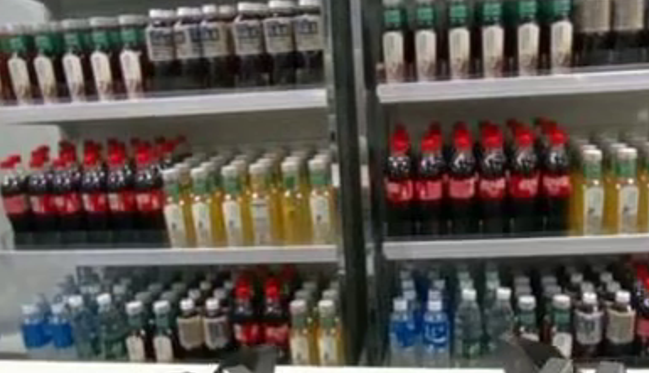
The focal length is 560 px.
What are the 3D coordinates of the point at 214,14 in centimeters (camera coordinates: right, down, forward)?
(-24.8, -39.3, 135.0)

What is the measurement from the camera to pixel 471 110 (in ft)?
4.859

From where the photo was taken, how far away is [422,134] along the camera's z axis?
150.6 centimetres

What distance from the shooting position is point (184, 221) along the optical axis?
1400 mm

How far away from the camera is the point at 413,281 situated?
1.452 metres

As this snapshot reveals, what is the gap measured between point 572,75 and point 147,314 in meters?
1.185

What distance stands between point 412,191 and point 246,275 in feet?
1.757

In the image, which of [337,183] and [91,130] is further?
[91,130]

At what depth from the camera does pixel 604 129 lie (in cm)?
145.8

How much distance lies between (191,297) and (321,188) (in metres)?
0.473

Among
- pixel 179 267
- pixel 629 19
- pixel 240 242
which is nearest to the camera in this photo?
pixel 629 19

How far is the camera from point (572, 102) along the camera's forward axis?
1.451m

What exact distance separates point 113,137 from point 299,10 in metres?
0.735

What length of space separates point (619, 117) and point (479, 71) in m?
0.487

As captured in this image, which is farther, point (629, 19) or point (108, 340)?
point (108, 340)

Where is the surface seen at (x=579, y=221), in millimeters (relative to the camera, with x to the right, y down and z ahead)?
(577, 79, 1216)

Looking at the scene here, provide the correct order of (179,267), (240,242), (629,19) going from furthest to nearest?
(179,267) → (240,242) → (629,19)

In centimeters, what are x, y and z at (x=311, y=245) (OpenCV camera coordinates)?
(-2.9, 14.0, 132.2)

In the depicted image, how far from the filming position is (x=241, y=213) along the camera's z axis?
53.97 inches

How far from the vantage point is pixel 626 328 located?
119.5cm

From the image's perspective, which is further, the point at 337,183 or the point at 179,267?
the point at 179,267

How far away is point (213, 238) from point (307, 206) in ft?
0.815

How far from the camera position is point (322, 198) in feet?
4.358
